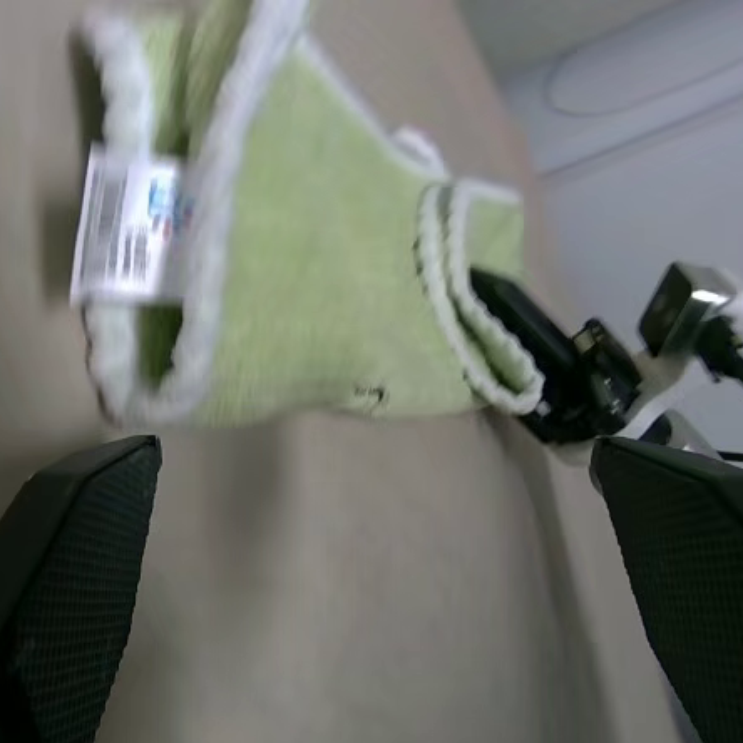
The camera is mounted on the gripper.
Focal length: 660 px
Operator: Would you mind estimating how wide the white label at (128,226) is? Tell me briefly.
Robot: Approximately 1.9 cm.
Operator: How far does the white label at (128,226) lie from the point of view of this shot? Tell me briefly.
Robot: The white label at (128,226) sits about 12.7 cm away.
